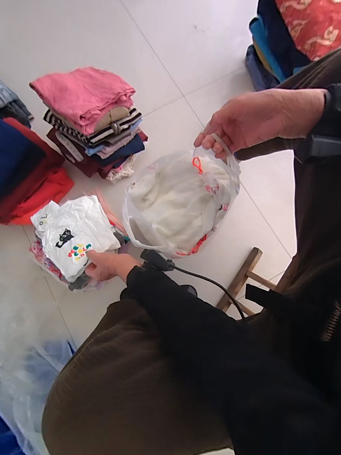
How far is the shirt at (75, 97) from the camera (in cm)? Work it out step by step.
Edges: (47, 74), (102, 129)
Actual size ≈ 20.9 cm
Size in the image = sqrt((102 - 47)^2 + (129 - 74)^2) = 78 px
Focal length ≈ 190 px
Depth = focal length * actual size / size in the image = 190 * 20.9 / 78 = 50.9 cm
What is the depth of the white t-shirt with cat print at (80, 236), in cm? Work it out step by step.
Edges: (37, 212), (82, 274)
Actual size ≈ 21.1 cm
Size in the image = sqrt((82 - 37)^2 + (274 - 212)^2) = 77 px
Depth = focal length * actual size / size in the image = 190 * 21.1 / 77 = 52.1 cm
